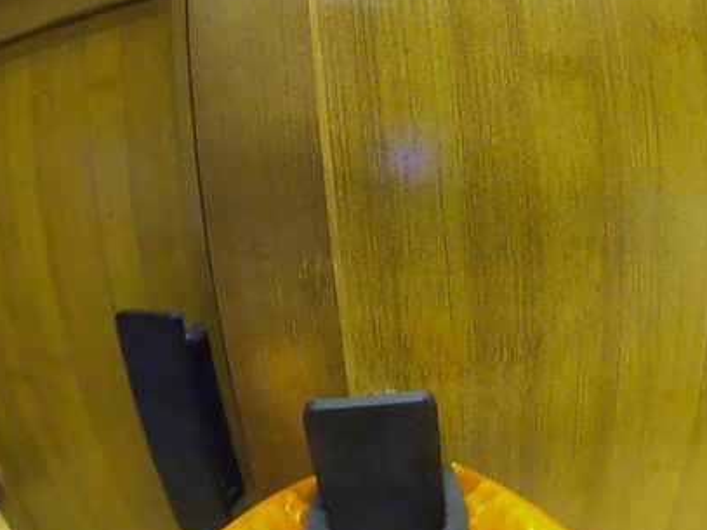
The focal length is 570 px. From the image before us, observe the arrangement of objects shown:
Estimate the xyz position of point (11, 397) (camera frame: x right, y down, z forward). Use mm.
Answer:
(-204, 93, 280)

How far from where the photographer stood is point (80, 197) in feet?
0.75

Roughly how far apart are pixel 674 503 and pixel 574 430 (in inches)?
3.10

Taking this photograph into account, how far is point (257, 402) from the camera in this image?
17.7 centimetres

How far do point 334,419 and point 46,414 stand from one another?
0.23m

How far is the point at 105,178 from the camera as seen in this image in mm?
224

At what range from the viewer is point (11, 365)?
0.27m

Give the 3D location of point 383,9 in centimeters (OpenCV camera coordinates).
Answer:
(0.8, -8.9, 15.5)

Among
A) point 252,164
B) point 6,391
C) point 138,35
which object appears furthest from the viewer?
point 6,391

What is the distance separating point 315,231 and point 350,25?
73 mm

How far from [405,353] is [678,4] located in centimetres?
16.6

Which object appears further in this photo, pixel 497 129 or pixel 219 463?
pixel 219 463

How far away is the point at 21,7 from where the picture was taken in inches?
8.39

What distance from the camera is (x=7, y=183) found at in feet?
0.79

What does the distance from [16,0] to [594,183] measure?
0.28m

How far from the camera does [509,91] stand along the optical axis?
0.16 m

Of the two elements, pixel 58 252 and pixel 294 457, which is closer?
pixel 294 457

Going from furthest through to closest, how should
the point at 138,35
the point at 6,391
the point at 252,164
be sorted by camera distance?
the point at 6,391 > the point at 138,35 > the point at 252,164

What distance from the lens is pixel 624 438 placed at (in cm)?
18.9

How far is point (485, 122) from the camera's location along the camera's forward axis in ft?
0.54

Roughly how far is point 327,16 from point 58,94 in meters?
0.14

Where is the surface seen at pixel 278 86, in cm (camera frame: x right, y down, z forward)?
(-2.2, -5.8, 15.3)

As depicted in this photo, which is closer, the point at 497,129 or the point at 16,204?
the point at 497,129
